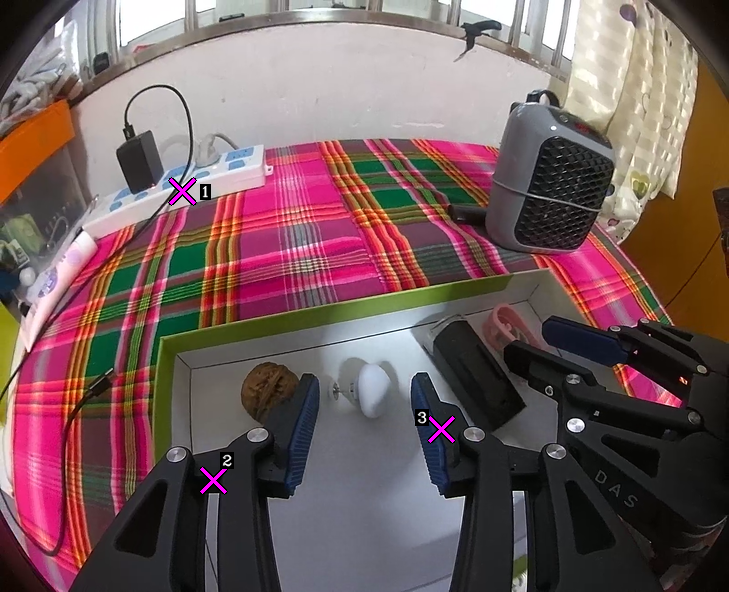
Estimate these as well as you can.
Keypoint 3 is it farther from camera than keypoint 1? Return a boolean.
false

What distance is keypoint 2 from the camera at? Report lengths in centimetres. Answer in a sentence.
The depth is 6.3 cm.

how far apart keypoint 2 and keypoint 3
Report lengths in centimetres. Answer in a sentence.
I get 7.3 cm.

